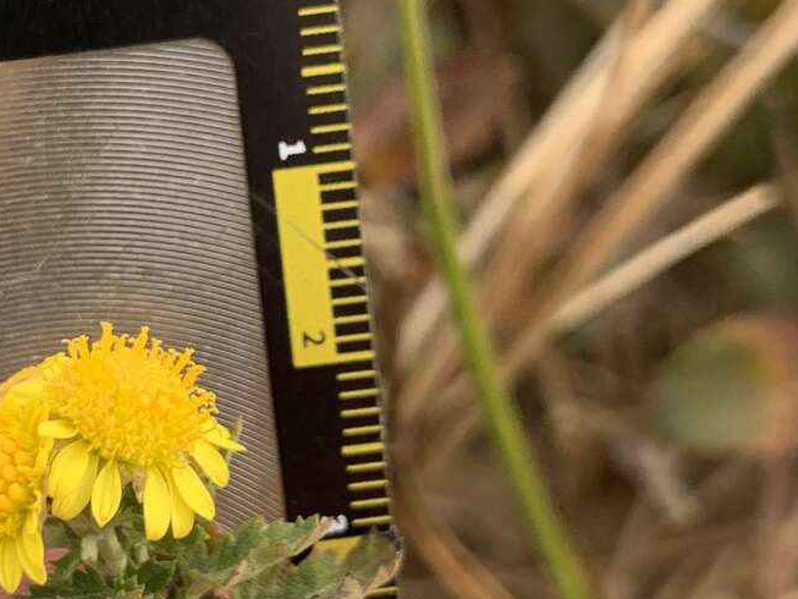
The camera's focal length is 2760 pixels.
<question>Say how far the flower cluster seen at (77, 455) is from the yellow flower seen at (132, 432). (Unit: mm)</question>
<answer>3 mm</answer>
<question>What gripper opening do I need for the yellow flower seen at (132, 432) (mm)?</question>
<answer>11 mm</answer>
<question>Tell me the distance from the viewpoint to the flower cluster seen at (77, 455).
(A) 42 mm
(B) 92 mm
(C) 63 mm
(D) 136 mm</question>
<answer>D</answer>
